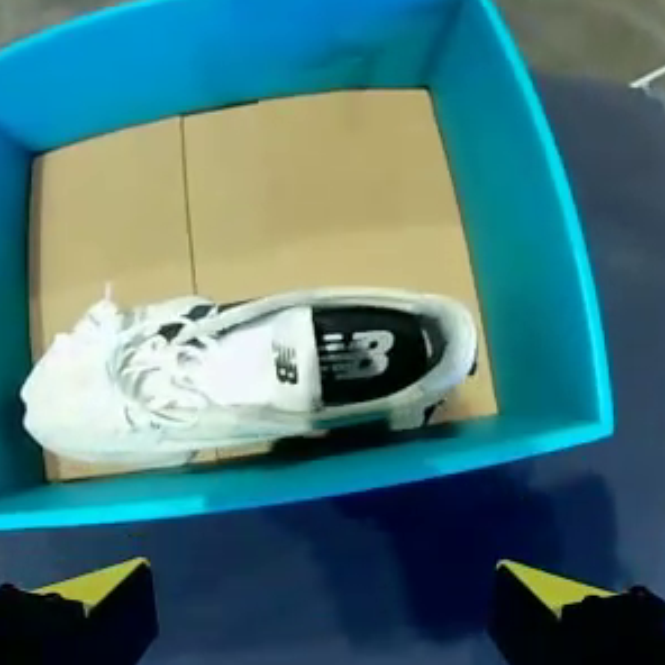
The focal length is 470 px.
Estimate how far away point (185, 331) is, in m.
0.233
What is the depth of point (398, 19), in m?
0.249
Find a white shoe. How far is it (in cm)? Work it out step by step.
Position in the image: (252, 374)
Edge pixels: (248, 302), (250, 448)
Size in the image = √((250 - 248)² + (448 - 302)²) = 146 px
True size ≈ 7.5 cm
Distance = focal length · true size / size in the image = 470 · 7.5 / 146 = 24.1 cm
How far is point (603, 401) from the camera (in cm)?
20.8
